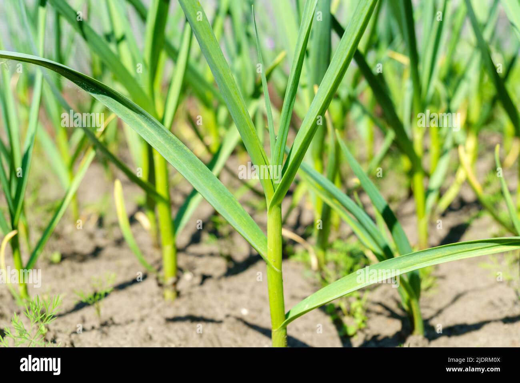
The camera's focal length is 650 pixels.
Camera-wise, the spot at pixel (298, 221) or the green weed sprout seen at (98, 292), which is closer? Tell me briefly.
the green weed sprout seen at (98, 292)

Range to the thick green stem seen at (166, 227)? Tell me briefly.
Roughly 802 millimeters from the viewpoint.

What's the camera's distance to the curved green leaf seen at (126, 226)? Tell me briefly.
It's about 786 millimeters away.

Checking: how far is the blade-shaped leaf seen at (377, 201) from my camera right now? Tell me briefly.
698 millimeters from the camera.

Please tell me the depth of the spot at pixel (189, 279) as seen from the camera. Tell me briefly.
877 millimeters from the camera.

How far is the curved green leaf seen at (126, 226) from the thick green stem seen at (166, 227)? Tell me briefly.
About 48 millimeters, straight-line.

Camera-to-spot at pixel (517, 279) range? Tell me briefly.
It's about 805 millimeters away.

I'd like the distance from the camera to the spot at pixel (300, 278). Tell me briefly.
I'd estimate 888 millimeters.

